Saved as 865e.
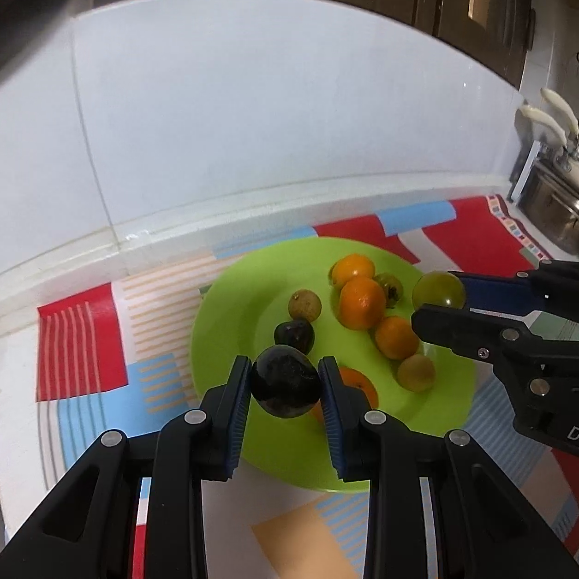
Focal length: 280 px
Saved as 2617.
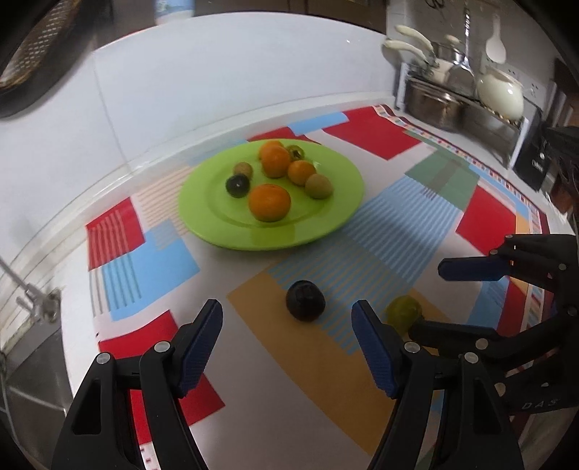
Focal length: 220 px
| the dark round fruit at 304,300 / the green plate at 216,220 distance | 0.127 metres |
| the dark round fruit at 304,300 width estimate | 0.031 metres |
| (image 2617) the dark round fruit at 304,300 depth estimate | 0.148 metres |
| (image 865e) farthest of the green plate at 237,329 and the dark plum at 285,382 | The green plate |
